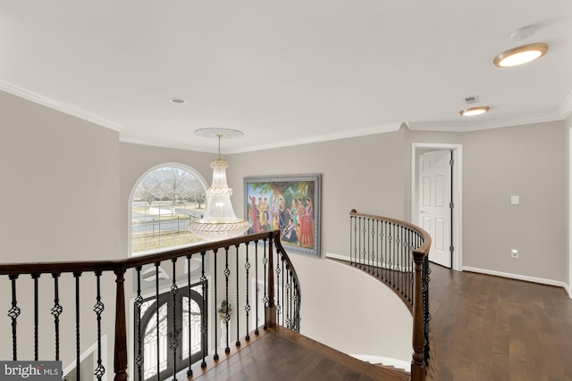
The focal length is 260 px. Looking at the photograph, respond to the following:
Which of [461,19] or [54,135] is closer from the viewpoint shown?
[461,19]

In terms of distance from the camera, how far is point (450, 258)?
4.33 metres

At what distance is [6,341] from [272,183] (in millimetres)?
4396

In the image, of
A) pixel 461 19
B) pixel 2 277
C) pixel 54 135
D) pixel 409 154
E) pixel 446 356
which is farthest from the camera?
pixel 409 154

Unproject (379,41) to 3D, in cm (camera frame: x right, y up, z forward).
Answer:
(65, 104, 183)

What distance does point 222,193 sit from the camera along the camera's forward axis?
13.5 feet

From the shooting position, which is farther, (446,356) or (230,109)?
(230,109)

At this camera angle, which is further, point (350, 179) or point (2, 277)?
point (350, 179)

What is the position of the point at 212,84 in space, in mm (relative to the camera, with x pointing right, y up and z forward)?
(-728, 1049, 2584)

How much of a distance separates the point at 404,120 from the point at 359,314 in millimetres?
3143

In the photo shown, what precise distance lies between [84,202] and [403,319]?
444 cm

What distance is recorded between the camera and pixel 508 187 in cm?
383

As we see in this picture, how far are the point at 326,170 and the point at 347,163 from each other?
0.44 m

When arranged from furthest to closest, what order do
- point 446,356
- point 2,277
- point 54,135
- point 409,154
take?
point 409,154
point 54,135
point 2,277
point 446,356

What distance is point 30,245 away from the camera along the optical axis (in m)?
2.78

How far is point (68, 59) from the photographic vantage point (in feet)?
6.88

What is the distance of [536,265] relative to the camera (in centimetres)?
365

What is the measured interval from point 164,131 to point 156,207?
2.00m

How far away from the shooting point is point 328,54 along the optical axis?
2.01 m

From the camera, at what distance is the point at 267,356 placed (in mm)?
2051

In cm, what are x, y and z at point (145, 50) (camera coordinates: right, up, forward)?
(-105, 105, 196)

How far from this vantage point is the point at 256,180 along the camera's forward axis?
20.2ft

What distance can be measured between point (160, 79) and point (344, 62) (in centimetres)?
170
